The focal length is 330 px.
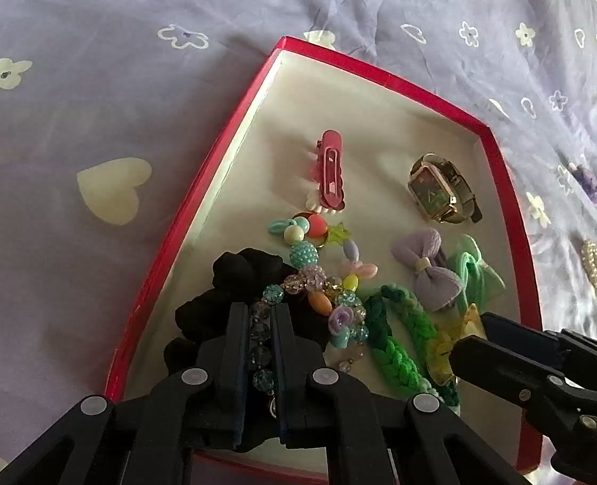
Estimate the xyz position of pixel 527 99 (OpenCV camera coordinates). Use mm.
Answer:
(393, -228, 414)

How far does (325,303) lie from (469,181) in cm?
19.2

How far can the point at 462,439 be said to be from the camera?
2.29 inches

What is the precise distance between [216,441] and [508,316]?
19.4 cm

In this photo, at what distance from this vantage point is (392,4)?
34.4 cm

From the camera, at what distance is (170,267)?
12.6cm

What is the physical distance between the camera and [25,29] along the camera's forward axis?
158 mm

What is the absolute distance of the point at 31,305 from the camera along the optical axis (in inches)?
3.92

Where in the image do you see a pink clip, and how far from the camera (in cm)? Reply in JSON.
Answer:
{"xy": [330, 170], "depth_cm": 19.1}

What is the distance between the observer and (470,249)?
180 mm

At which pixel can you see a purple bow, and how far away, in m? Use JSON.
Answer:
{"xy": [424, 266], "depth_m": 0.174}

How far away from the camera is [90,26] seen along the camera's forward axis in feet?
0.600

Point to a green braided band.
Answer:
(400, 348)

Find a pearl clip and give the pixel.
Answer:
(592, 266)

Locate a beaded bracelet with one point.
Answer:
[259,354]

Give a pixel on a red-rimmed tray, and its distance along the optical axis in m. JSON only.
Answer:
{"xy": [193, 220], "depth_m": 0.142}

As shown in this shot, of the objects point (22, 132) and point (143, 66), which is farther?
point (143, 66)

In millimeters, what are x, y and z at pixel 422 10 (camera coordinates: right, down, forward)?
(190, -323, 359)

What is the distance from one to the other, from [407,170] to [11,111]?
0.274m

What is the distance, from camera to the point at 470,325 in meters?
0.143

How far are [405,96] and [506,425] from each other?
268mm

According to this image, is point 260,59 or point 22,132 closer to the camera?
point 22,132

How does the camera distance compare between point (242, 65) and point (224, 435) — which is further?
point (242, 65)
